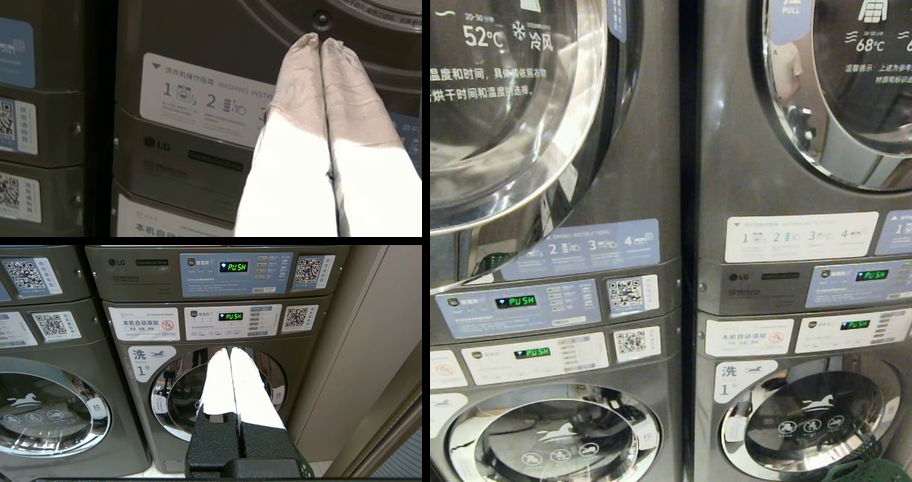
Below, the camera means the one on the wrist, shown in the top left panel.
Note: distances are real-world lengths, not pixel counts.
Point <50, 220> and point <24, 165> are 4.3 in apart.
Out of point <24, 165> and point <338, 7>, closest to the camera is point <338, 7>.
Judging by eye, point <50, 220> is 29.3 in from the camera.
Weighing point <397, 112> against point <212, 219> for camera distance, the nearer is point <397, 112>.
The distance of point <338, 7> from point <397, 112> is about 5.6 in.
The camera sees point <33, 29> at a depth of 22.7 in.
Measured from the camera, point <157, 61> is 20.9 in away.
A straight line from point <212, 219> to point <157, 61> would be 9.6 in long.
